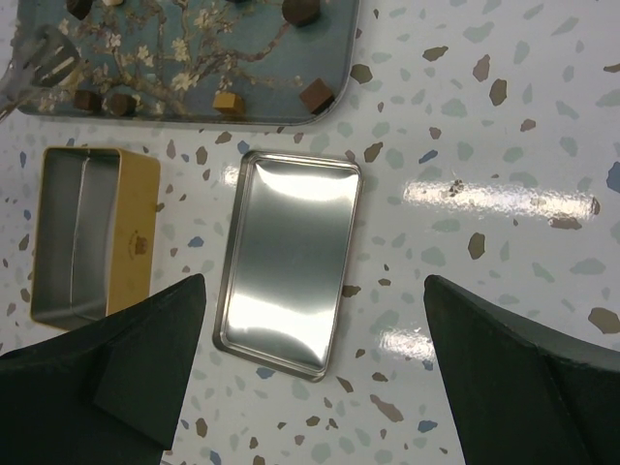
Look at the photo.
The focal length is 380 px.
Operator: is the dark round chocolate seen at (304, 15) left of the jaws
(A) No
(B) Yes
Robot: B
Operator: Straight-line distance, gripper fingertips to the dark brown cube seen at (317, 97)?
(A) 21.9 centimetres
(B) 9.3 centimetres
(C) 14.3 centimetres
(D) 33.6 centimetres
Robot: A
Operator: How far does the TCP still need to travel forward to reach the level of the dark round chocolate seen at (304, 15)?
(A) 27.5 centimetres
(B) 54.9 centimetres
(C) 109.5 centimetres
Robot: A
